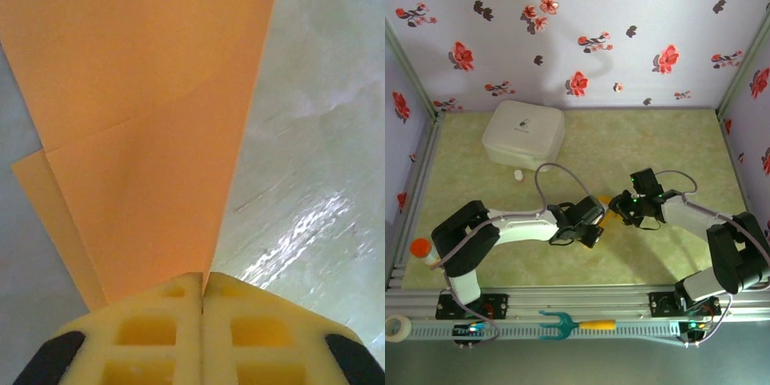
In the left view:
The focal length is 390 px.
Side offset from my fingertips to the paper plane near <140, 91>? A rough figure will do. 2 cm left
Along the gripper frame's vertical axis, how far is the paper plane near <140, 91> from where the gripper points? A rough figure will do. 3 cm up
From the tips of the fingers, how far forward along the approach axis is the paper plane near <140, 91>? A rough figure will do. 3 cm
